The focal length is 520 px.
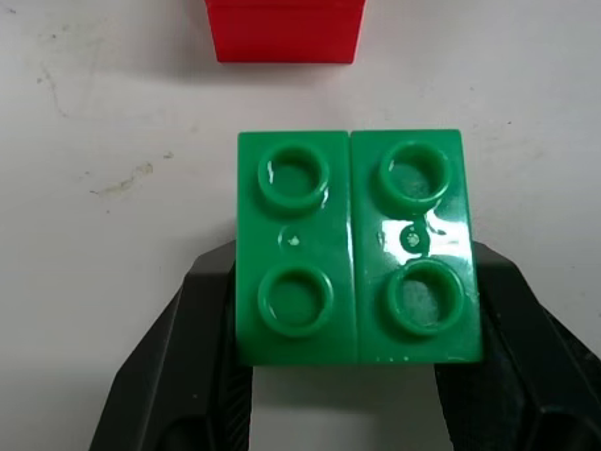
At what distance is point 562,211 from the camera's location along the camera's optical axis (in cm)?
10.9

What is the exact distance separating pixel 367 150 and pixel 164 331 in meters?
0.040

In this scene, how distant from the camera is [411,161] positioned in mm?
80

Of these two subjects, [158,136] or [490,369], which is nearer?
[490,369]

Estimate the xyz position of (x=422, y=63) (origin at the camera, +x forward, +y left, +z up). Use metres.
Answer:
(0.120, -0.028, 0.037)

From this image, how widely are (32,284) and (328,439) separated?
6.6 cm

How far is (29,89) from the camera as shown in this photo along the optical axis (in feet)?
0.385

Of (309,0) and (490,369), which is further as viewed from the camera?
(309,0)

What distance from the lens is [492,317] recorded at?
0.239 ft

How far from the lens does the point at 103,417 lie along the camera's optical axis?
0.204 feet

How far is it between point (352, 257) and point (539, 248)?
50 mm

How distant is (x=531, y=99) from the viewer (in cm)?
11.8

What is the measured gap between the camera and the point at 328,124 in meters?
0.115

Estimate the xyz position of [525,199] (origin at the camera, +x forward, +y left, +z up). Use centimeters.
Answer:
(10.9, -4.7, 0.5)

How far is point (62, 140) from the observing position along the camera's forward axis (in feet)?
0.373

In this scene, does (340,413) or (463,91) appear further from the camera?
(463,91)

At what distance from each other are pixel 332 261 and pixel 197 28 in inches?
2.98

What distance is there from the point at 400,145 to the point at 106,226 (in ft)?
0.210

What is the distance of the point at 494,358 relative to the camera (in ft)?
0.228

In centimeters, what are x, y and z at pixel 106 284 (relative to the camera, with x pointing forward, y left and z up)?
(10.3, 3.9, -1.2)
